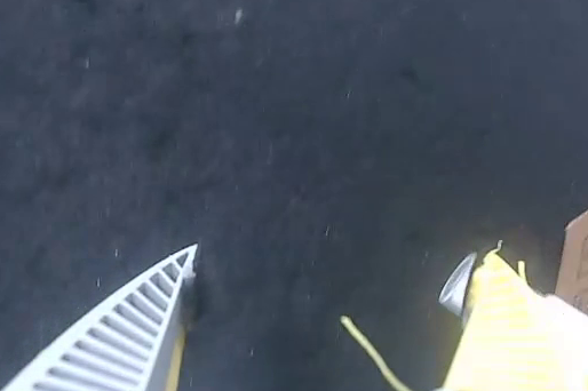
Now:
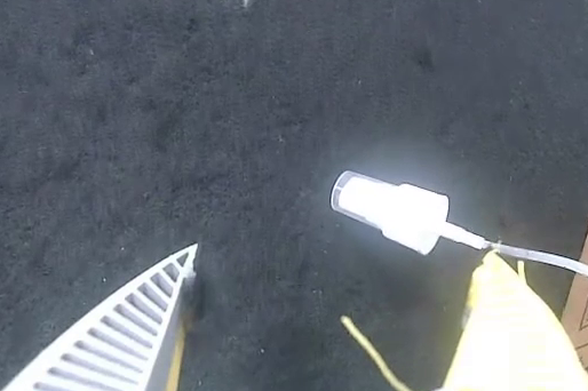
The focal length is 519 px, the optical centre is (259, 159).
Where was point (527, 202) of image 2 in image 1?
[511, 212]
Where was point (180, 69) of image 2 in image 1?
[174, 82]
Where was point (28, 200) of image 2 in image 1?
[24, 208]
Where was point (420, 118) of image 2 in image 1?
[406, 130]
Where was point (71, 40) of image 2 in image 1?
[68, 55]
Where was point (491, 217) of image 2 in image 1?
[475, 226]
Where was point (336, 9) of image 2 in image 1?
[326, 26]
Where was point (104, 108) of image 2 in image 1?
[100, 119]
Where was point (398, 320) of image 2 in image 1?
[385, 326]
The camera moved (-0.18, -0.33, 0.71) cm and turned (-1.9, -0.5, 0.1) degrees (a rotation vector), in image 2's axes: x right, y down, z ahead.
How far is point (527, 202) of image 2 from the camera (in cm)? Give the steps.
In image 1: (511, 212)
Lens distortion: small
With the camera's turn undone = (511, 212) rotated by (1.9, 0.5, -0.1) degrees = (516, 194)
Disparity in x = 516 - 527 = -11 px
Pixels from centre = 516 - 259 = 257 px
Depth = (focal length * move right - pixels from centre * move ahead) / disparity = (519 * (-0.18) - 257 * 0.71) / (-11) = (-93.42 - 182.47) / (-11) = -275.89 / (-11) = 25.1 cm
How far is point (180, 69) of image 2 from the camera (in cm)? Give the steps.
In image 1: (174, 82)
Lens distortion: small
With the camera's turn undone = (174, 82) rotated by (1.9, 0.5, -0.1) degrees = (178, 65)
Disparity in y = 65 - 69 = -4 px, too small to triangulate
Depth by eye: about 25.1 cm
